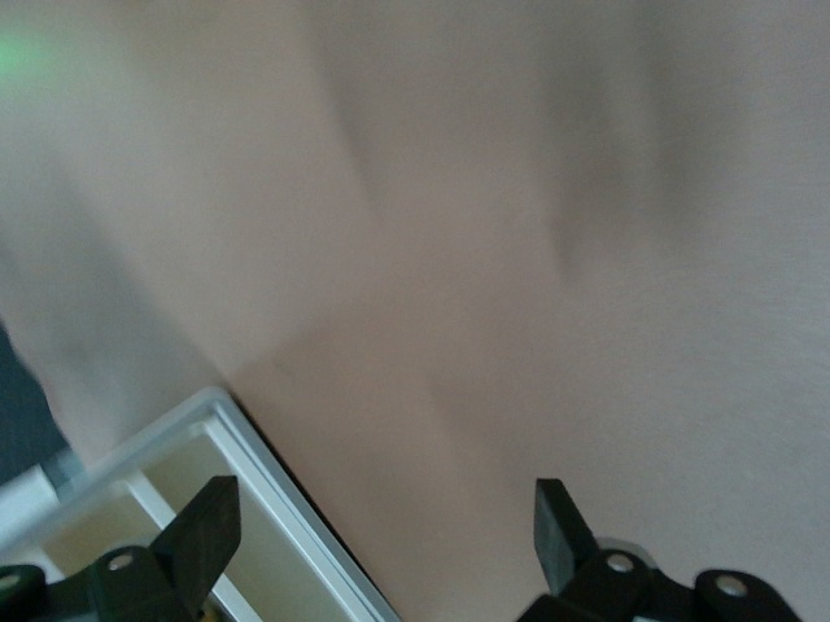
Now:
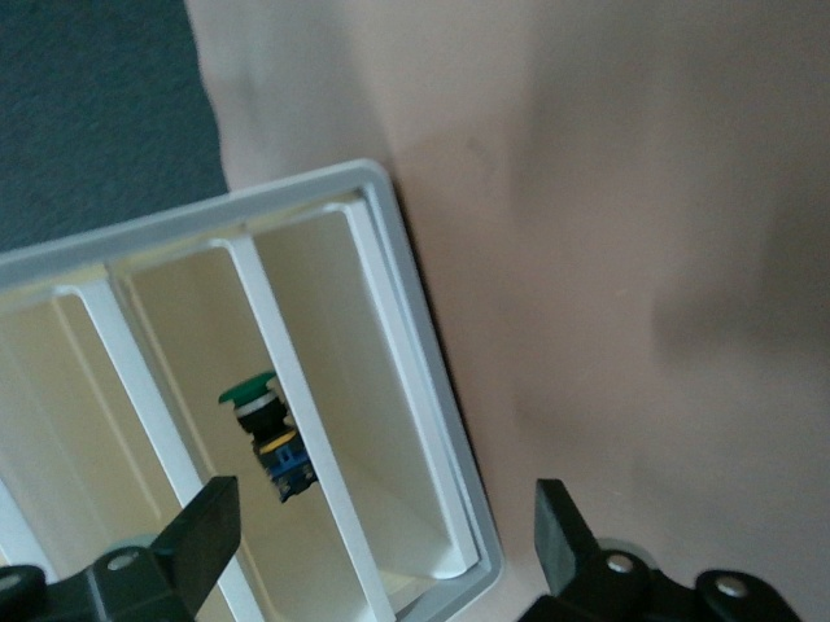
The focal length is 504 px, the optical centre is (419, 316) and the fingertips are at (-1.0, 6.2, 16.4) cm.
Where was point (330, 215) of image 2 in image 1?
[196, 437]
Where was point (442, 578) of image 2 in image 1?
out of view
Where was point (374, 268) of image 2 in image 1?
[243, 466]
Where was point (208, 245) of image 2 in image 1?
[111, 492]
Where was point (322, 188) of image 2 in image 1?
[185, 419]
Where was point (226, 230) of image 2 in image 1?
[122, 474]
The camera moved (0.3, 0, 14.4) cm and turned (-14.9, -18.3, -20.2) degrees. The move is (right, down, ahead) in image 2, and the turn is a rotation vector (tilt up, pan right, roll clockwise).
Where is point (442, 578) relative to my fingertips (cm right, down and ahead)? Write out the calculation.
Same point in image 1: out of view, so can't triangulate
Depth ~ 33.3 cm
Right of the camera ~ 1.6 cm
Down from the camera ~ 17.5 cm
Offset = (right, down, depth) - fingertips = (1.6, 17.5, 33.3) - (-1.0, 6.2, 16.4) = (2.6, 11.3, 16.9) cm
Would closing now pinch that exact spot? no
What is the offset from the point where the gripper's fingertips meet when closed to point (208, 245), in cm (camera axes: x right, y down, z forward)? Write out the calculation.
Same point in image 1: (111, 492)
Lens distortion: small
With the camera's turn undone = (111, 492) rotated by (14.9, 18.3, 20.2) degrees = (292, 271)
Shift in x = 292 - 208 = 84 px
Pixels from centre = 292 - 419 = -127 px
Depth = (focal length * move right - pixels from centre * move ahead) / shift = (504 * 0.3 - (-127) * 14.4) / 84 = (151.2 - (-1828.8)) / 84 = 1980 / 84 = 23.6 cm
Right of the camera = (x - centre x) * depth / focal length = (208 - 419) * 23.6 / 504 = -9.9 cm
Down from the camera = (y - centre y) * depth / focal length = (245 - 316) * 23.6 / 504 = -3.3 cm
Offset = (right, down, depth) - fingertips = (-9.9, -3.3, 23.6) - (-1.0, 6.2, 16.4) = (-8.9, -9.5, 7.2) cm
Would closing now pinch that exact spot? no
